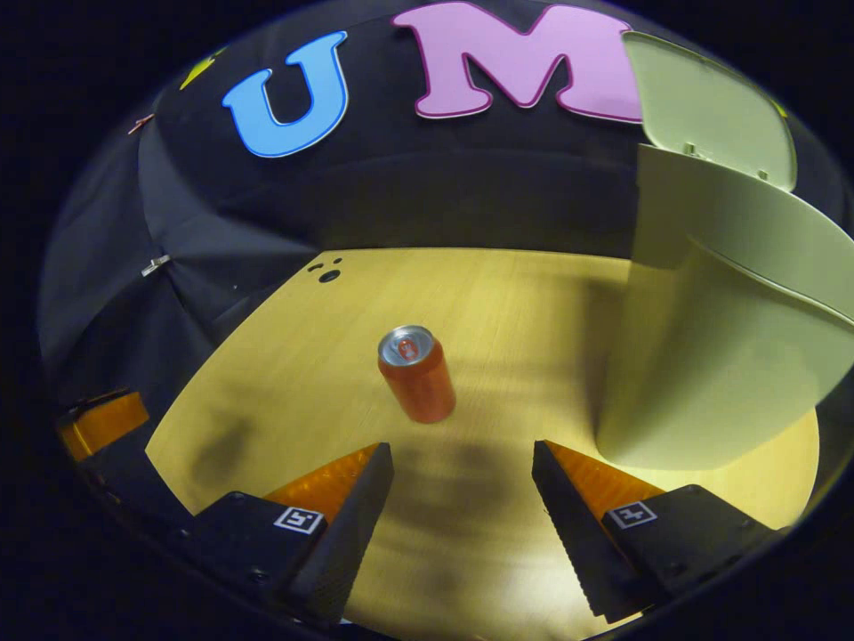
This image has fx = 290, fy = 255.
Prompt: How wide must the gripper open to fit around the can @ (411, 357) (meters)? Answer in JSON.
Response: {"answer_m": 0.056}

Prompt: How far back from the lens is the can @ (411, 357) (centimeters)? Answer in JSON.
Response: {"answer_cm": 24.6}

